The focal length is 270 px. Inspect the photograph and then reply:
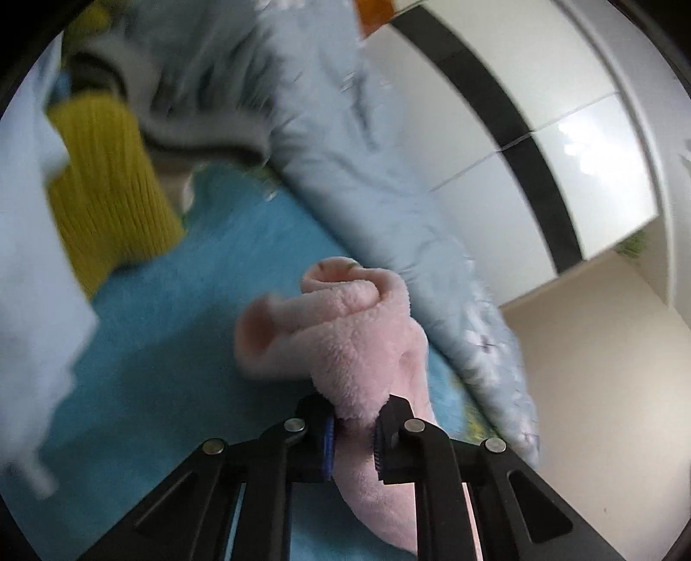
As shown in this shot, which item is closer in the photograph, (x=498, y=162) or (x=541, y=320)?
(x=498, y=162)

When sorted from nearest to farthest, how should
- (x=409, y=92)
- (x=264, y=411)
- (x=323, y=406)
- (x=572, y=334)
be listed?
(x=323, y=406), (x=264, y=411), (x=409, y=92), (x=572, y=334)

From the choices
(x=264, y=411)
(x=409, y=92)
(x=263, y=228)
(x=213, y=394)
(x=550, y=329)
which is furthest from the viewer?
(x=550, y=329)

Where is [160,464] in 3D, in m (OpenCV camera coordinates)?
(-0.133, 0.113, 0.125)

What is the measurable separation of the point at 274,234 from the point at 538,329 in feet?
10.762

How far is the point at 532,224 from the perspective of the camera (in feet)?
4.620

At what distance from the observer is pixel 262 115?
0.183 metres

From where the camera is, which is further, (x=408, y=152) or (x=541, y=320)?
(x=541, y=320)

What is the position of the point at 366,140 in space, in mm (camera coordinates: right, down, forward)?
(41, -421, 590)

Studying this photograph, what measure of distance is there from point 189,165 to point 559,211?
1.961 meters

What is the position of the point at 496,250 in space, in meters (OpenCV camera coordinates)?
(0.994, -0.361, 1.589)

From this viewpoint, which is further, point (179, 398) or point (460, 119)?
point (460, 119)

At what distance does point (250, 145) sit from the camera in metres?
0.180

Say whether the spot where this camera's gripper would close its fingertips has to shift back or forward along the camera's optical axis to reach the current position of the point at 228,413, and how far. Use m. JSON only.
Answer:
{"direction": "forward", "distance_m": 0.059}

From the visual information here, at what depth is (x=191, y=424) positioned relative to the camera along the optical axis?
0.529ft

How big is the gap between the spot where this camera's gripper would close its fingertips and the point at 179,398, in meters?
0.139

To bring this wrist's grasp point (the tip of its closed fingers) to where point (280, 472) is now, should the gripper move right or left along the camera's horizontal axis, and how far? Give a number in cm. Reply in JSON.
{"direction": "left", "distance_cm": 1.7}

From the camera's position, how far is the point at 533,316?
9.128ft

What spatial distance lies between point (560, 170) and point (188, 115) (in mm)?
1903

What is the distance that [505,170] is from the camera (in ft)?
4.171

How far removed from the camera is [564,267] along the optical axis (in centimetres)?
149.2

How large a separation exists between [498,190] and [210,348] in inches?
67.81

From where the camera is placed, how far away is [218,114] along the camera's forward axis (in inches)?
6.03

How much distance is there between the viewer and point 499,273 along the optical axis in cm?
167.3

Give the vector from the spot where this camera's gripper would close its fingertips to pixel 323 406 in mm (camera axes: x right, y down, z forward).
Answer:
(-9, 1, -43)

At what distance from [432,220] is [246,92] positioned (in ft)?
2.085

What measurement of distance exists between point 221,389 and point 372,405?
0.164m
